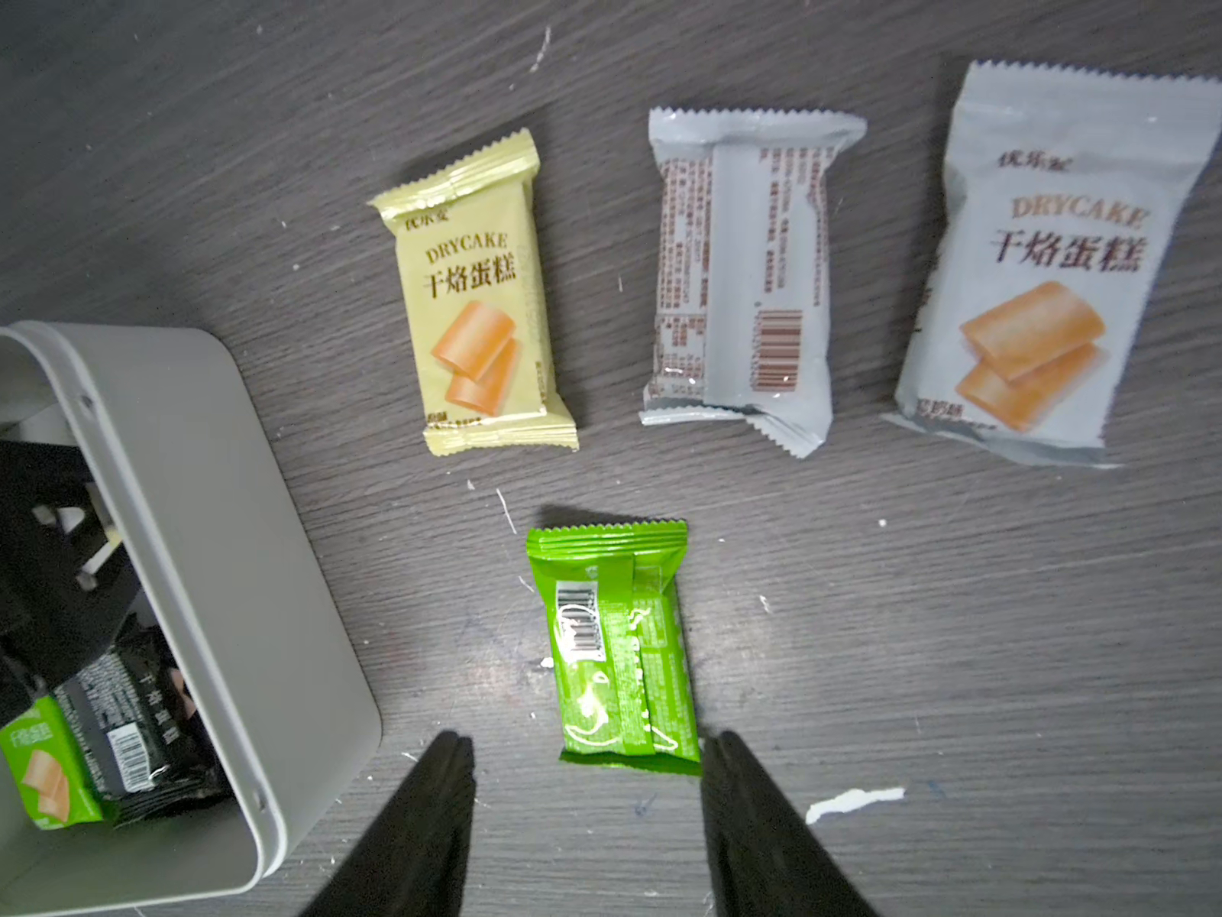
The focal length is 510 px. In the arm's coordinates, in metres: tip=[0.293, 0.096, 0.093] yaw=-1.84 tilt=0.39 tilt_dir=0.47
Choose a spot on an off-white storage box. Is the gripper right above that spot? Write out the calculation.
Off-white storage box: pixel (142, 390)
Going straight down, the gripper lands at: (668, 588)
Error right in the image ≈ -0.169 m
Error up in the image ≈ 0.058 m
Image right, in the arm's axes = (cos(yaw), sin(yaw)) = (cos(-1.84), sin(-1.84)) = (-0.266, -0.964)
Image up, in the arm's axes = (-sin(yaw), cos(yaw)) = (0.964, -0.266)
Move = error right × image right + error up × image up = -0.169 × (-0.266, -0.964) + 0.058 × (0.964, -0.266) = (0.101, 0.147) m
Target = tip + move = (0.293, 0.096) + (0.101, 0.147) = (0.394, 0.243) m
Distance to move = √(0.101² + 0.147²) = 0.178 m
Lined up (within 0.02 m)? 0.178 ≥ 0.02, so no
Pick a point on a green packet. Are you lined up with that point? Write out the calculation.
Green packet: pixel (600, 568)
Going straight down, the gripper lands at: (668, 588)
Error right in the image ≈ -0.024 m
Error up in the image ≈ 0.003 m
Image right, in the arm's axes = (cos(yaw), sin(yaw)) = (cos(-1.84), sin(-1.84)) = (-0.266, -0.964)
Image up, in the arm's axes = (-sin(yaw), cos(yaw)) = (0.964, -0.266)
Move = error right × image right + error up × image up = -0.024 × (-0.266, -0.964) + 0.003 × (0.964, -0.266) = (0.009, 0.022) m
Target = tip + move = (0.293, 0.096) + (0.009, 0.022) = (0.302, 0.118) m
Distance to move = √(0.009² + 0.022²) = 0.024 m
Lined up (within 0.02 m)? 0.024 ≥ 0.02, so no
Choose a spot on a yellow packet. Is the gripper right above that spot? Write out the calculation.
Yellow packet: pixel (457, 218)
Going straight down, the gripper lands at: (668, 588)
Error right in the image ≈ -0.067 m
Error up in the image ≈ 0.107 m
Image right, in the arm's axes = (cos(yaw), sin(yaw)) = (cos(-1.84), sin(-1.84)) = (-0.266, -0.964)
Image up, in the arm's axes = (-sin(yaw), cos(yaw)) = (0.964, -0.266)
Move = error right × image right + error up × image up = -0.067 × (-0.266, -0.964) + 0.107 × (0.964, -0.266) = (0.121, 0.036) m
Target = tip + move = (0.293, 0.096) + (0.121, 0.036) = (0.414, 0.132) m
Distance to move = √(0.121² + 0.036²) = 0.126 m
Lined up (within 0.02 m)? 0.126 ≥ 0.02, so no
